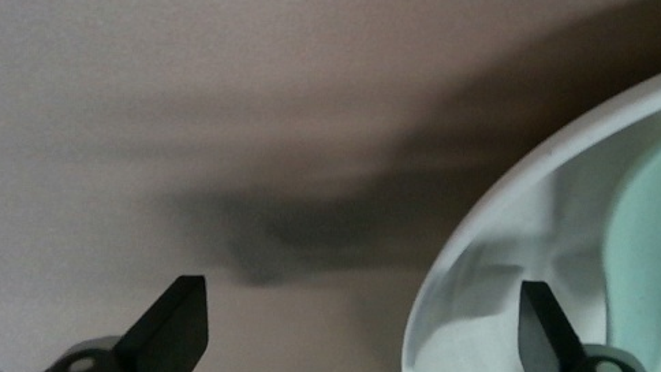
How far should the hand move laterally to line up with the plate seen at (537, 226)? Looks like 5 centimeters to the right.
Find how much the plate is above or below the end effector axis, per the wrist camera. Move 3 centimeters up.
